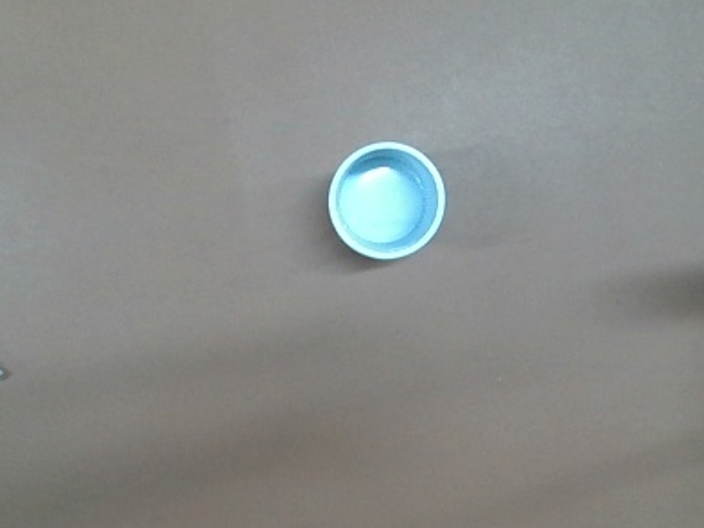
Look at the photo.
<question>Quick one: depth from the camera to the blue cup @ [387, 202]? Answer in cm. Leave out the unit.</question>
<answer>63.4</answer>
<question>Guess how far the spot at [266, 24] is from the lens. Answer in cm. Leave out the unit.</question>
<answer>63.5</answer>
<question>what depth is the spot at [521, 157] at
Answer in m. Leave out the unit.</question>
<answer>0.637</answer>
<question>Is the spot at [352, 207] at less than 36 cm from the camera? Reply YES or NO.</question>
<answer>NO</answer>
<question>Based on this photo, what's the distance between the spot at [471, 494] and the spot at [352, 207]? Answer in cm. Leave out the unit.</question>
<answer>30.0</answer>
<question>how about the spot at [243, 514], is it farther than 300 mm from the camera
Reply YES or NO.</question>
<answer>YES</answer>
